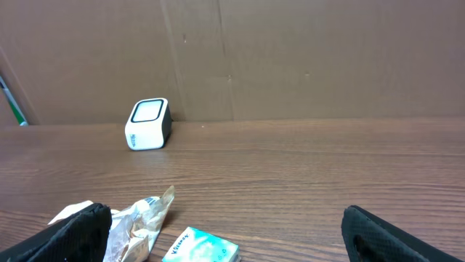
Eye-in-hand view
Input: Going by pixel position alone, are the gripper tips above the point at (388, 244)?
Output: Yes.
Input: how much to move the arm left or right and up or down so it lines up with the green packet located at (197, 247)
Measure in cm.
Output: Left: 3.7 centimeters, down: 15.9 centimeters.
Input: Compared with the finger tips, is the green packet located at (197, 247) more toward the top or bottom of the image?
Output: Bottom.
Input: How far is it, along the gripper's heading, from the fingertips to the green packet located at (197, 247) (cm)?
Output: About 11.4 centimeters.
